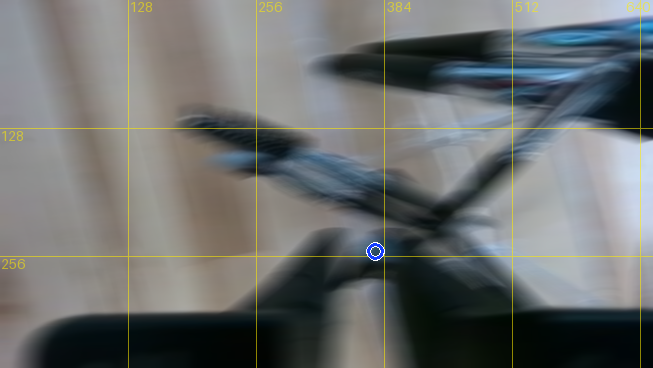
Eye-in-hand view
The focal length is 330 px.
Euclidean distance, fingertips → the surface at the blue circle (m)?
I'd put it at 0.015 m.
